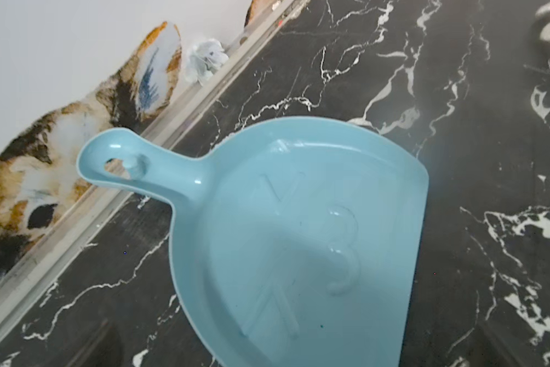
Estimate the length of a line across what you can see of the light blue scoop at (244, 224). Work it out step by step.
True span ≈ 13.1 cm
Opposite edges: (221, 365), (261, 122)
Span in pixels = √((261 − 221)² + (365 − 122)²) = 246 px
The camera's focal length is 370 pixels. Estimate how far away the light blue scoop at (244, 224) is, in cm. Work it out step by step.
Depth = focal length × true span ÷ span in pixels = 370 × 13.1 ÷ 246 = 19.7 cm
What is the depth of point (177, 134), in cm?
30.0
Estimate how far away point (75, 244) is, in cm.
23.0
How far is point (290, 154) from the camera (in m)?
0.248
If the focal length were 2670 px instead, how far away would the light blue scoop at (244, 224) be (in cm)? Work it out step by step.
Depth = focal length × true span ÷ span in pixels = 2670 × 13.1 ÷ 246 = 142.2 cm
